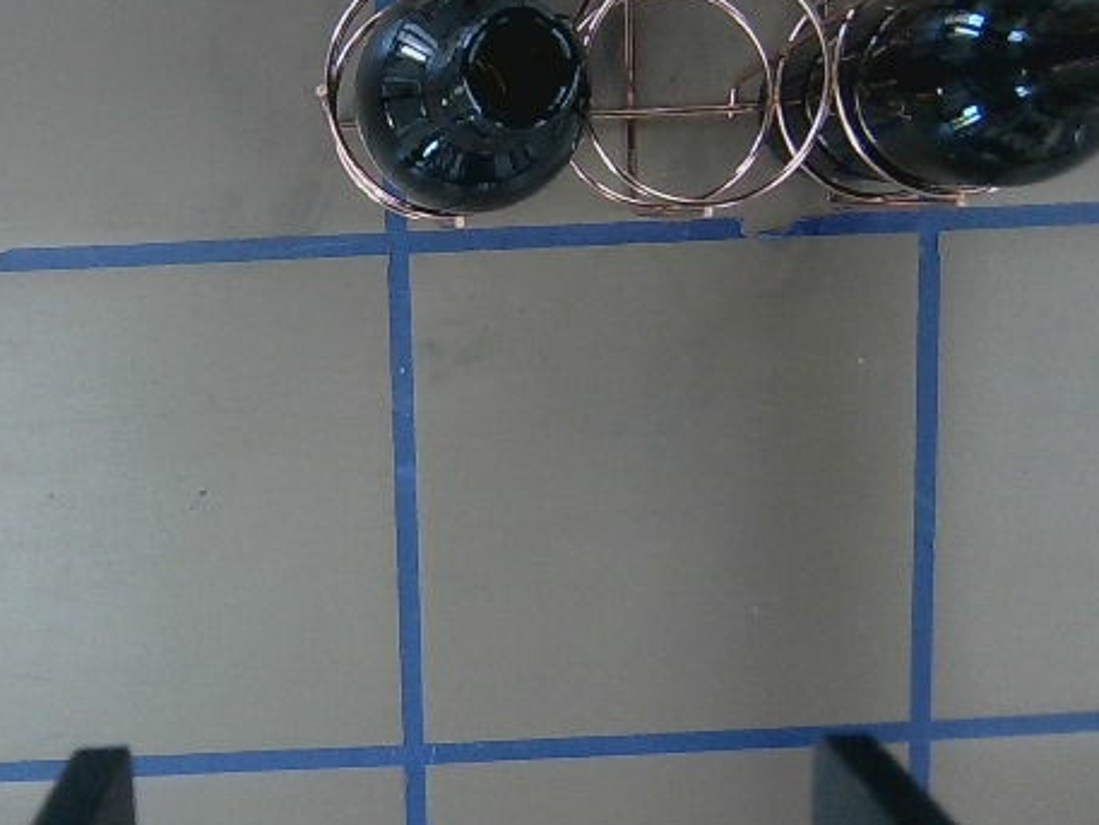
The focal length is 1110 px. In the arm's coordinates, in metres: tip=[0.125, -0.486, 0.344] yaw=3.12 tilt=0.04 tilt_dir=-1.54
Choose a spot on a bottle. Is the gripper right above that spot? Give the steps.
Bottle: at (994, 73)
Where the gripper would land: (414, 441)
Gap right in the picture ~ 0.164 m
Gap up in the picture ~ 0.128 m
Picture right, in the arm's axes = (cos(yaw), sin(yaw)) = (cos(3.12), sin(3.12)) = (-1.000, 0.022)
Picture up, in the arm's axes = (-sin(yaw), cos(yaw)) = (-0.022, -1.000)
Move = gap right * picture right + gap up * picture up = 0.164 * (-1.000, 0.022) + 0.128 * (-0.022, -1.000) = (-0.167, -0.124) m
New position = tip + move = (0.125, -0.486) + (-0.167, -0.124) = (-0.042, -0.610) m
Distance to move = sqrt((-0.167)**2 + (-0.124)**2) = 0.208 m
Lined up (within 0.02 m)? 0.208 >= 0.02, so no
